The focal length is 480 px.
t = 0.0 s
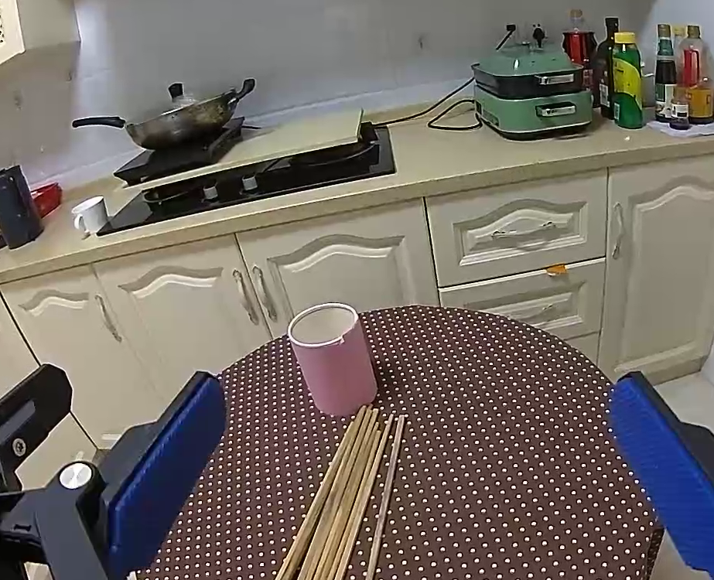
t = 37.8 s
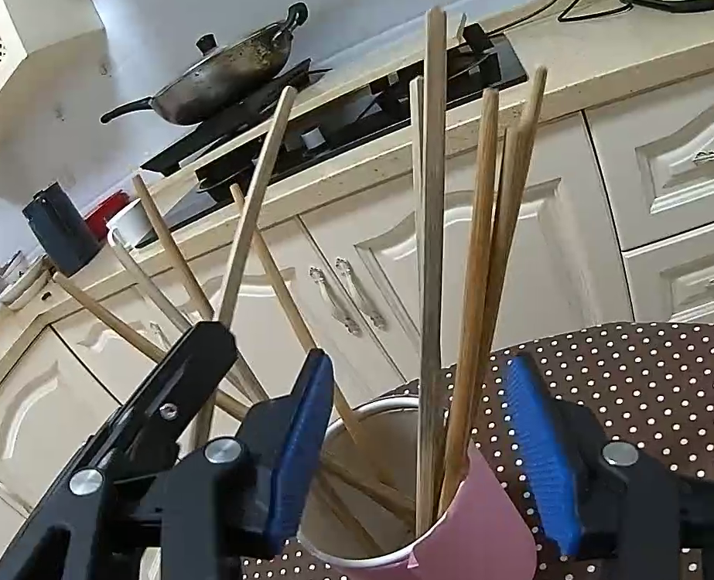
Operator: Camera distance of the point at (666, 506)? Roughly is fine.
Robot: 6 cm.
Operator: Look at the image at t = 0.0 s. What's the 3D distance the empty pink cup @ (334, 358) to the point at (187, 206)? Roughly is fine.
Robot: 73 cm.
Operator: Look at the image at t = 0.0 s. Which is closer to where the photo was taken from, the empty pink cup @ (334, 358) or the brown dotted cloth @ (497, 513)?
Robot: The brown dotted cloth.
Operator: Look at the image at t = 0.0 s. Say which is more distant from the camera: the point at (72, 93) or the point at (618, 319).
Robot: The point at (72, 93).
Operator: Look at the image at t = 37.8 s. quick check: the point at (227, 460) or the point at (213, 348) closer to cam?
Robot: The point at (227, 460).
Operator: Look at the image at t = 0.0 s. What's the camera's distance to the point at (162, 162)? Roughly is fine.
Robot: 107 cm.
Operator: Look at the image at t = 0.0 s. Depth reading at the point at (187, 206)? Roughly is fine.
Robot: 108 cm.
